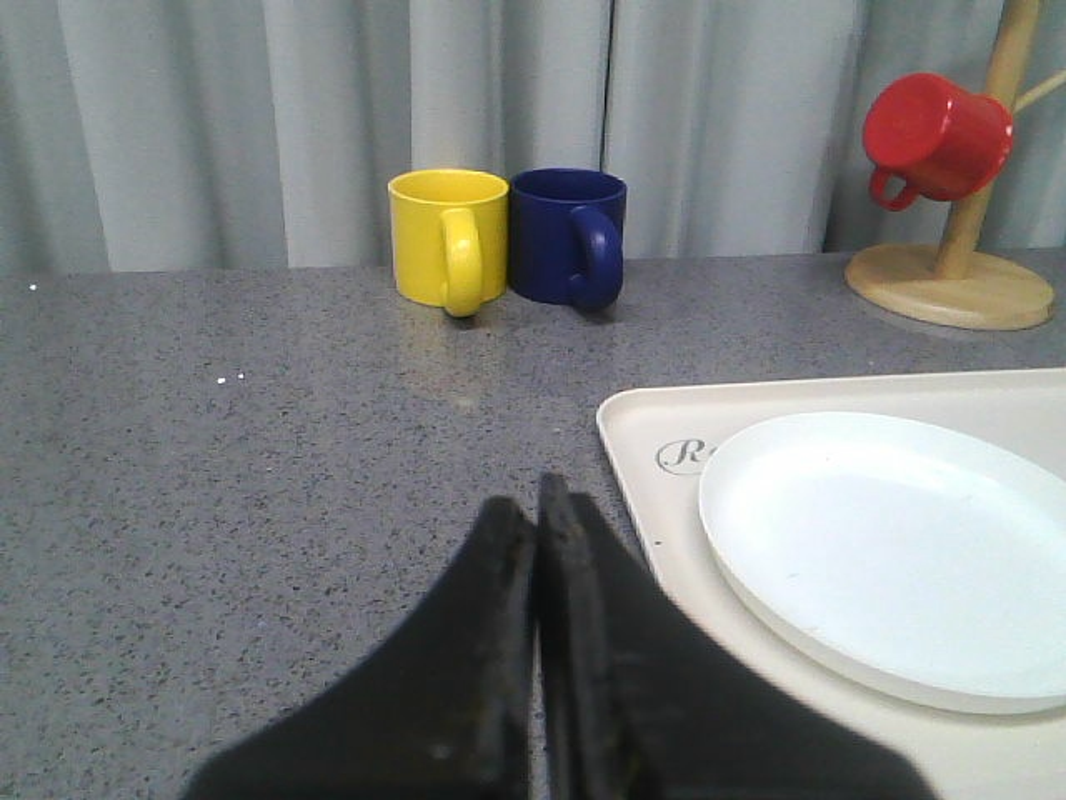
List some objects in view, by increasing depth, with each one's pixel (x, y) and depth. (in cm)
white plate: [918, 562], 36.9 cm
beige tray: [657, 442], 45.3 cm
red mug: [931, 137], 52.6 cm
yellow mug: [450, 225], 56.3 cm
dark blue mug: [565, 225], 57.9 cm
wooden mug holder: [950, 282], 63.7 cm

